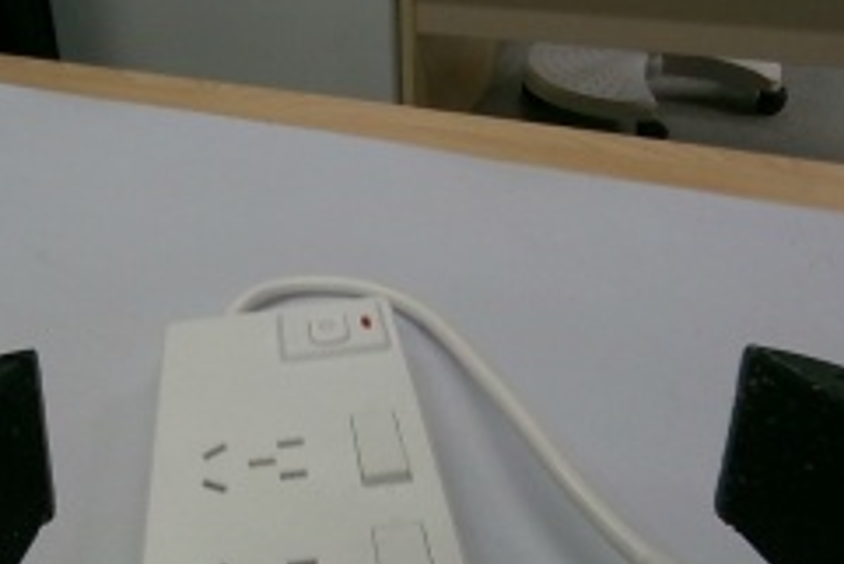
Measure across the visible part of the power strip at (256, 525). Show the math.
Actual span ≈ 8.4 cm
Opposite edges: (148, 525), (453, 525)
Span in pixels = 453 - 148 = 305 px
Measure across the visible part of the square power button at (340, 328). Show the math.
Actual span ≈ 3.9 cm
Opposite edges: (280, 335), (388, 324)
Span in pixels = √((388 - 280)² + (335 - 324)²) = 109 px
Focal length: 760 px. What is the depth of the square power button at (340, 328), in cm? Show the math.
Distance from the camera = focal length × actual span / span in pixels = 760 × 3.9 / 109 = 27.2 cm
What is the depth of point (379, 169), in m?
0.427
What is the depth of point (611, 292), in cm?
32.1
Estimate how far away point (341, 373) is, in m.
0.258
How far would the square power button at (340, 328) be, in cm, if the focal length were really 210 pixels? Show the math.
Distance from the camera = focal length × actual span / span in pixels = 210 × 3.9 / 109 = 7.5 cm
